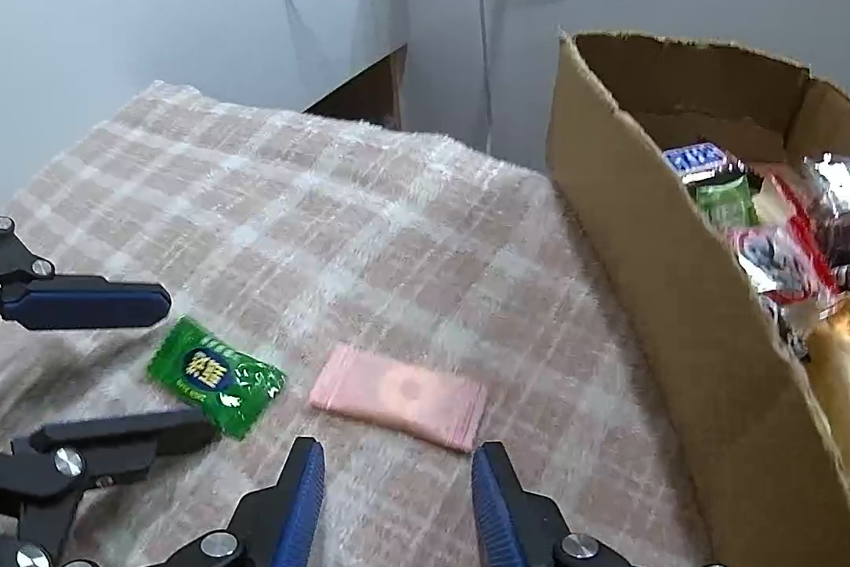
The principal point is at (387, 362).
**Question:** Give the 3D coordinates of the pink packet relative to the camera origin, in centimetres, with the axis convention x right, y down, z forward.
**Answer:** (0.2, 2.0, 13.4)

